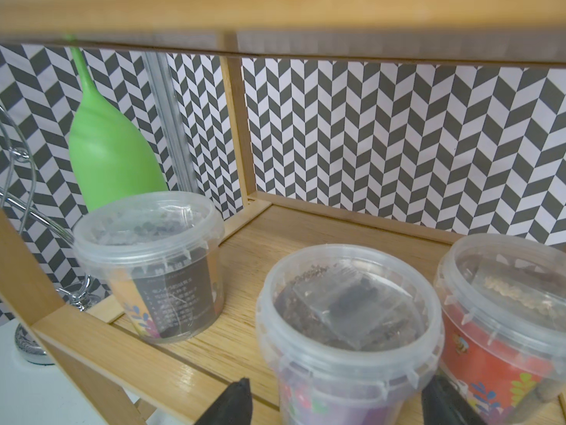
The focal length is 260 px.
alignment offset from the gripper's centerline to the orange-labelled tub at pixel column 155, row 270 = 0.081 m left / 0.020 m up
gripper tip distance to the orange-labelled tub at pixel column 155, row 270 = 0.094 m
